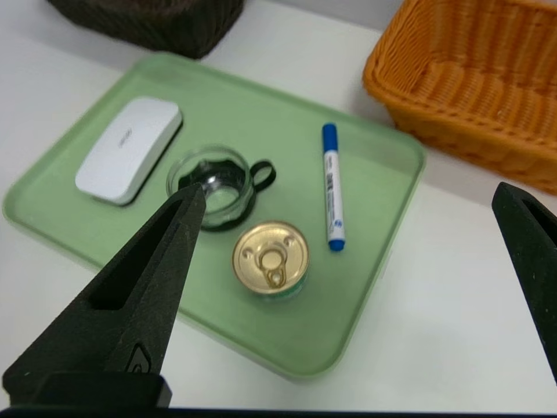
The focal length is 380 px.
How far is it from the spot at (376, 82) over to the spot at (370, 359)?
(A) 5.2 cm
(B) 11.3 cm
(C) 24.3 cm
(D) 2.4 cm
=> C
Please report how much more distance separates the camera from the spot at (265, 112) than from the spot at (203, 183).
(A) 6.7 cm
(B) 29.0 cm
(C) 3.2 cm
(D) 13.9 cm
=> A
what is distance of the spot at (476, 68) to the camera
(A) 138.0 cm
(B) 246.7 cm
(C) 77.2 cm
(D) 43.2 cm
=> D
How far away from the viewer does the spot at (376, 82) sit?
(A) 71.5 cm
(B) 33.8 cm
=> B
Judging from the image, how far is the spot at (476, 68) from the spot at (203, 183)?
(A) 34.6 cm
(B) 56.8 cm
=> A
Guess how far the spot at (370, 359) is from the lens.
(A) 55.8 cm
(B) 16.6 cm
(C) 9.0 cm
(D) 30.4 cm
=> D
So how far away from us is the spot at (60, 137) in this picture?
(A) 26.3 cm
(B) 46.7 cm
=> B
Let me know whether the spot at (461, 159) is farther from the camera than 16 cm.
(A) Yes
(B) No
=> A
